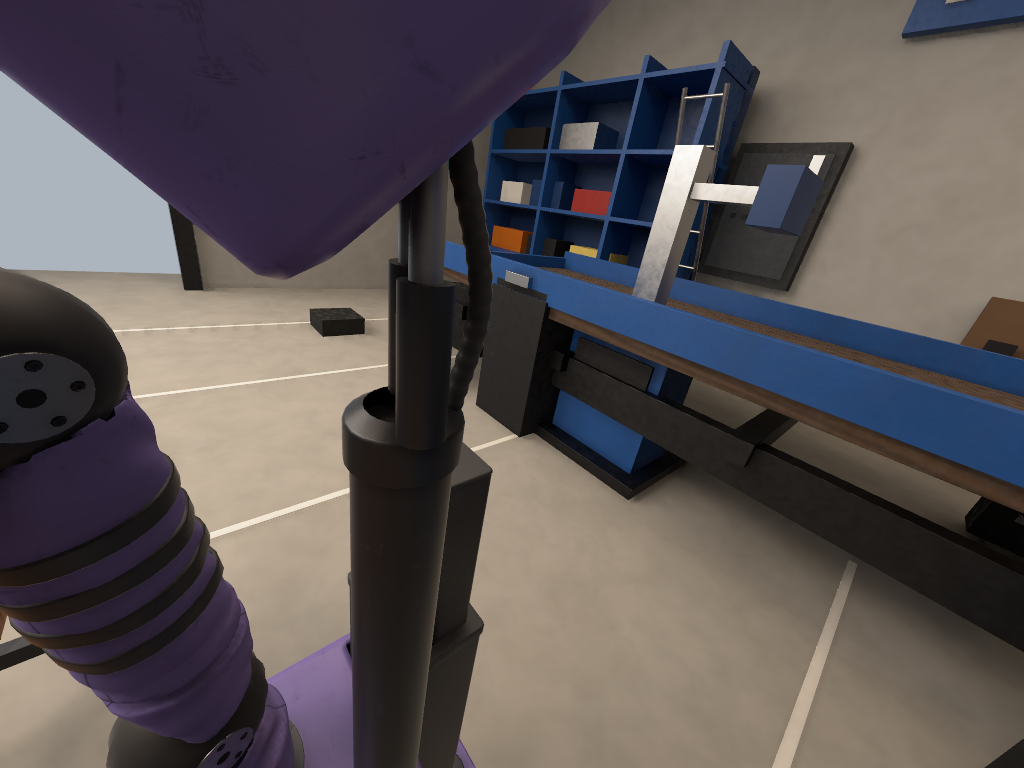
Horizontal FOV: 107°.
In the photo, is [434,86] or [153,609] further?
[153,609]

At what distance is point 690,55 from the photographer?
4555mm

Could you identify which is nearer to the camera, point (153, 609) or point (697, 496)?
point (153, 609)

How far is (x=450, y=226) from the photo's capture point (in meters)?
6.689

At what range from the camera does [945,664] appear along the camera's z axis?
1.644 metres

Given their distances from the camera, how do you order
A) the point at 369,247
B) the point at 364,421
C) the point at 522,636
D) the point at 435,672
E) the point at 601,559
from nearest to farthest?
the point at 364,421 → the point at 435,672 → the point at 522,636 → the point at 601,559 → the point at 369,247

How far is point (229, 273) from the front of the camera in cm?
493.5

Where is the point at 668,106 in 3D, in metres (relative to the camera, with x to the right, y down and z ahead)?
(1.830, -3.245, 4.409)

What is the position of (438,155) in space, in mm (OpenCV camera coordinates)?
(-19, -59, 97)

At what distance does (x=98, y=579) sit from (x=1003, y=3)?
5575mm

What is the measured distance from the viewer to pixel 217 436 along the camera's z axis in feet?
7.322

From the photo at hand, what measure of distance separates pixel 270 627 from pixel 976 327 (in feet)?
17.275

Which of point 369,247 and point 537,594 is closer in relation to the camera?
point 537,594

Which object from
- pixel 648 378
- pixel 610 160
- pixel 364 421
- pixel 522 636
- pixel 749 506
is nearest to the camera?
pixel 364 421

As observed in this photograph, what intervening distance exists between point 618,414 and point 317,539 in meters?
1.750

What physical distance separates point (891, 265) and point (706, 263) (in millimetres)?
1639

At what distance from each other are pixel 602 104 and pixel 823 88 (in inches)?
94.94

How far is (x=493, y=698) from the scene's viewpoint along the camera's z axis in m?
1.255

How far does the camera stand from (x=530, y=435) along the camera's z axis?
282.2 centimetres

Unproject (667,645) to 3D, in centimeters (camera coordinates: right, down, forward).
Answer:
(62.6, 105.3, 151.8)

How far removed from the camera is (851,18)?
3.519 meters

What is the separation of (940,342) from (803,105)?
116.50 inches

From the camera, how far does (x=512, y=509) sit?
2.078 m
